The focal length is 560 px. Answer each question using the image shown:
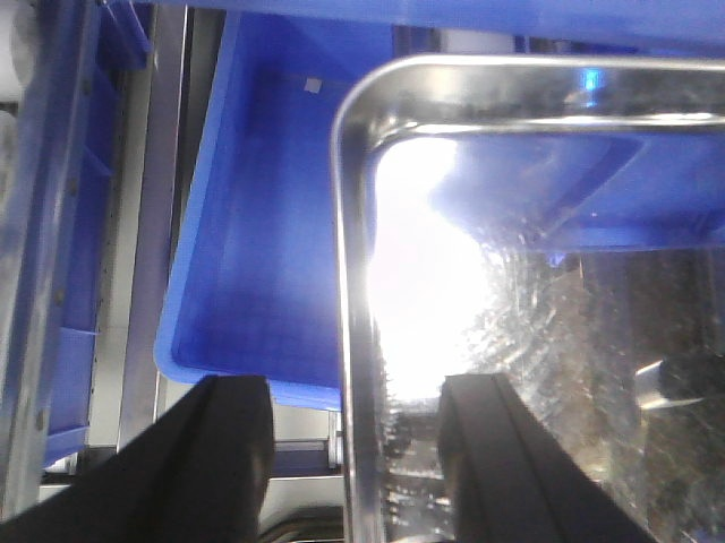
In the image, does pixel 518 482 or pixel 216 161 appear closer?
pixel 518 482

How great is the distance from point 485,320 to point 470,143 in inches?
2.39

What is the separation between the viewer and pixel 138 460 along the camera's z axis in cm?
8.2

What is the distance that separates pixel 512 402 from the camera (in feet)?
0.326

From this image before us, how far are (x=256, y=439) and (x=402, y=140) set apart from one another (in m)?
0.115

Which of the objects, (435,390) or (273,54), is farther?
(273,54)

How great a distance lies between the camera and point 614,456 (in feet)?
0.637

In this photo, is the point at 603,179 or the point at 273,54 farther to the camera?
the point at 273,54

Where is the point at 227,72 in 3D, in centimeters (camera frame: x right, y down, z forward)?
(-12.6, -17.9, 57.6)

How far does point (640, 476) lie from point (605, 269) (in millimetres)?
73

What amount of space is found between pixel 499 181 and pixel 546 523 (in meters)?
0.141

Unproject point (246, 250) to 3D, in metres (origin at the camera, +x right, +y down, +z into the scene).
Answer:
(-0.130, 0.005, 0.702)

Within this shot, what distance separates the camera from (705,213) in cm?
22.2

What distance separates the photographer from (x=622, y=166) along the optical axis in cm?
19.8

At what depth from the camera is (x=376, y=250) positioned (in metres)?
0.186

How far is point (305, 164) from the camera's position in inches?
29.54

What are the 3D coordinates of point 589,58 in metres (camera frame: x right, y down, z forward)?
(0.072, -0.057, 0.169)

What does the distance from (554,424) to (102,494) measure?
6.09 inches

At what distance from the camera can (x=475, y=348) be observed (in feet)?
0.615

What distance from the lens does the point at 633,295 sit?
20.6cm

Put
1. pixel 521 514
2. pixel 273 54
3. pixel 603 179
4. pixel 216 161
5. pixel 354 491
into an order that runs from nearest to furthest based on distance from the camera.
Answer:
1. pixel 521 514
2. pixel 354 491
3. pixel 603 179
4. pixel 216 161
5. pixel 273 54

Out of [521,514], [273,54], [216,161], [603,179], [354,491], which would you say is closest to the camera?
[521,514]

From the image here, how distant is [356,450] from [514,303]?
0.077 m
